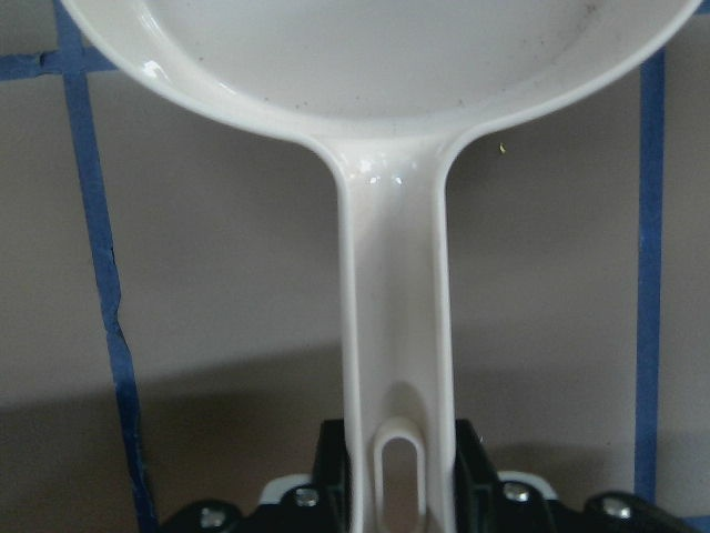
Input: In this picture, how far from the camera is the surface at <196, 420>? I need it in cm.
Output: ~23.9 cm.
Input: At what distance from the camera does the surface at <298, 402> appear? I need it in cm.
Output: ~23.4 cm.
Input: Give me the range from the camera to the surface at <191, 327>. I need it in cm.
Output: ~23.3 cm.
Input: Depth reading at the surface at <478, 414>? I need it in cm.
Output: ~23.3 cm.
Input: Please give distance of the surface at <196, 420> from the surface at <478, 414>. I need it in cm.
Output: ~12.9 cm.
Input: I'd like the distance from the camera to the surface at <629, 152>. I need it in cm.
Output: ~21.4 cm.
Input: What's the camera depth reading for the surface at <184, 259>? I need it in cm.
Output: ~22.8 cm.
